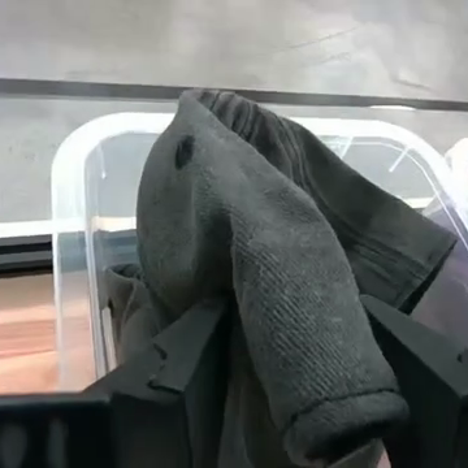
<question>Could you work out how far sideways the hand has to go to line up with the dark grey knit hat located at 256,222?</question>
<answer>Left by 11 millimetres.</answer>
